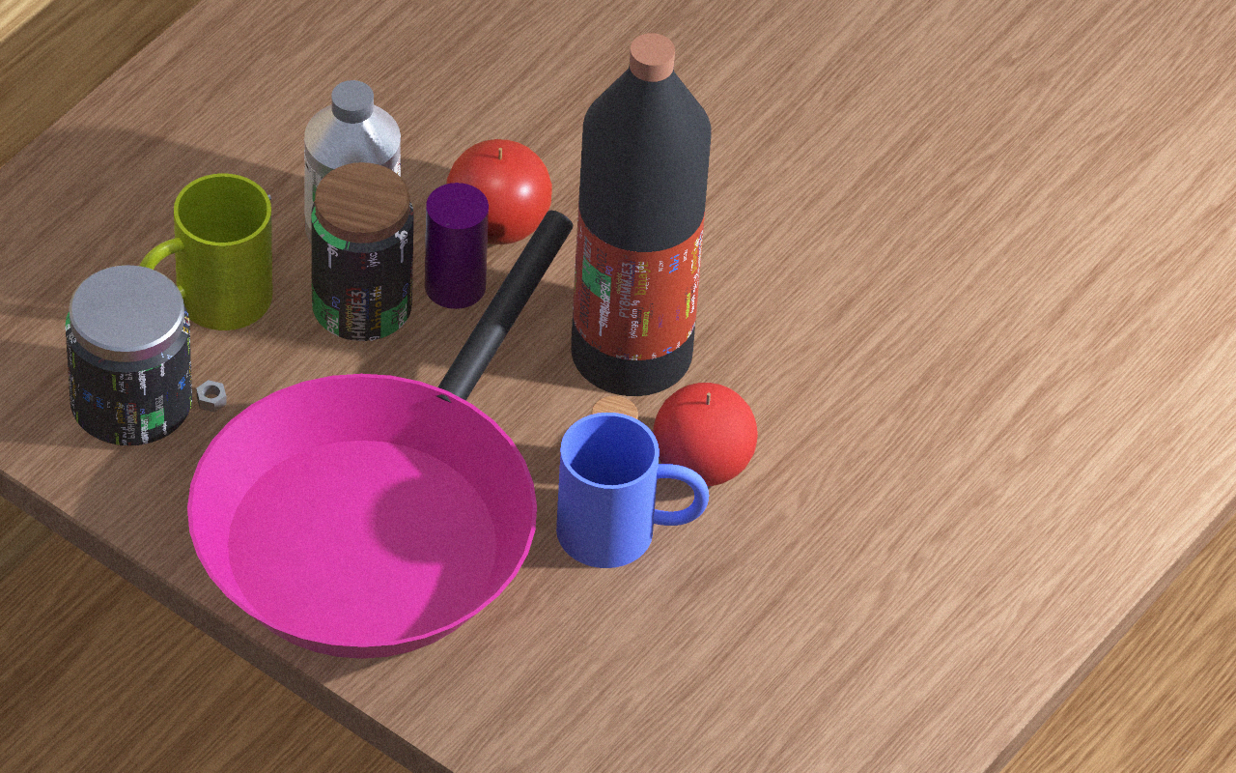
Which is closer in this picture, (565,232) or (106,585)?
(565,232)

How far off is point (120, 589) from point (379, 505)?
88.0 cm

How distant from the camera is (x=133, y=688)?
13.933 feet

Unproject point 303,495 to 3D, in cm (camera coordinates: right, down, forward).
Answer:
(-22.0, 7.6, 348.3)

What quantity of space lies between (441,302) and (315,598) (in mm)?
284

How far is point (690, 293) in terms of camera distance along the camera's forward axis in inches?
137.98

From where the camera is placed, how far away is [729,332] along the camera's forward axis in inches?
141.77

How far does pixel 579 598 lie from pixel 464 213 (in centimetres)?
30.2

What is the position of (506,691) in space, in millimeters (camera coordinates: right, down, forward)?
(-76, 207, 3386)

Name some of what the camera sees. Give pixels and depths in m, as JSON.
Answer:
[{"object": "cylinder", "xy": [456, 245], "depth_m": 3.552}, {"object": "jar", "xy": [362, 251], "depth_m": 3.500}]

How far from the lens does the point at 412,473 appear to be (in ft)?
11.480

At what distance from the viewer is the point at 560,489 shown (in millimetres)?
3431

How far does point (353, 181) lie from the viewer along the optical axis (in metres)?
3.517

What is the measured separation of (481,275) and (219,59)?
0.307 metres

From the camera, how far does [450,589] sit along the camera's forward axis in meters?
3.435

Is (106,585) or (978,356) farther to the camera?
(106,585)

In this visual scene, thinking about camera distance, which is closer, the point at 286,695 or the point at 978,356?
the point at 978,356

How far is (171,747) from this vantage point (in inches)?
165.70
